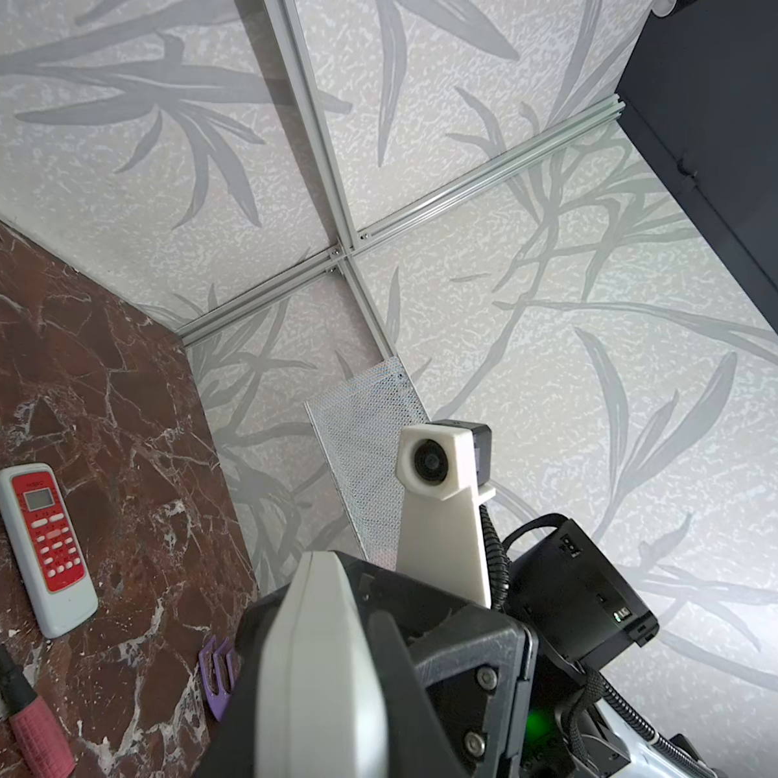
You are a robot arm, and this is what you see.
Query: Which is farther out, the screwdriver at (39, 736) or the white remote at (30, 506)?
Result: The white remote
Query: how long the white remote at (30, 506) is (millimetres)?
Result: 133mm
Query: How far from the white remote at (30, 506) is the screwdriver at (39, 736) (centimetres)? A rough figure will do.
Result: 15cm
